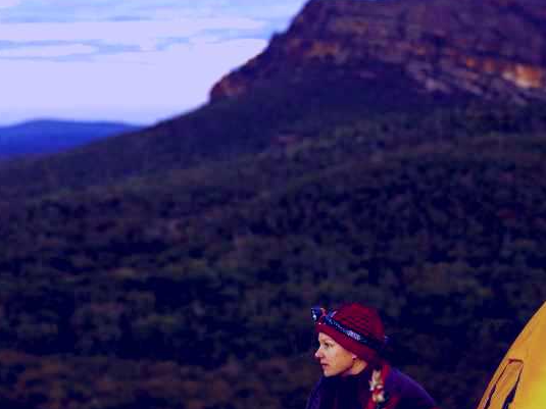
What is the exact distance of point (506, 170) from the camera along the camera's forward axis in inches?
1161

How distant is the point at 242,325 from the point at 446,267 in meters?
5.29

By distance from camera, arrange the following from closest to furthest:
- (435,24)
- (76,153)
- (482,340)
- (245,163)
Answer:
(482,340)
(245,163)
(76,153)
(435,24)

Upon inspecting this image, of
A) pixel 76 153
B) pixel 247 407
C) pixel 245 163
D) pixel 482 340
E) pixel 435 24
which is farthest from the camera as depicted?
pixel 435 24

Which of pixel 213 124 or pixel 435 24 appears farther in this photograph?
pixel 435 24

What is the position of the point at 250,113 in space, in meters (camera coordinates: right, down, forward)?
(-1.52, -6.18, 64.38)

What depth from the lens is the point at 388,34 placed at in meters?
74.8

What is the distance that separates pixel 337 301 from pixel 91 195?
18337mm

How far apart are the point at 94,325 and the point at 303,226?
8.91 metres

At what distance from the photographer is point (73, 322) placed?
20.0m

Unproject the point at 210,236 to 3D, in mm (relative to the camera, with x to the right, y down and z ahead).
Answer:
(-1808, 920, 27456)

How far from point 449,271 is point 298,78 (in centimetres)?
5350

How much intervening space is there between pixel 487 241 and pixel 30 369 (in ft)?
40.7

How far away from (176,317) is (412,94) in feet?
162

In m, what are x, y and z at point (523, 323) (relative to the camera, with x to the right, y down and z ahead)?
(4.81, 2.30, 18.06)

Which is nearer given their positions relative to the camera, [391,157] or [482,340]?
[482,340]

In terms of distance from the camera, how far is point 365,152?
40639mm

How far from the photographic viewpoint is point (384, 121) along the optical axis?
5093cm

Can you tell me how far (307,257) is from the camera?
77.9 feet

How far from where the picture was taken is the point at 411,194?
2862cm

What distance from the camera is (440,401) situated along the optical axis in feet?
46.0

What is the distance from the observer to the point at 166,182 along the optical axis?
39556 mm

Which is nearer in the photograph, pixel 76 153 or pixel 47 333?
pixel 47 333
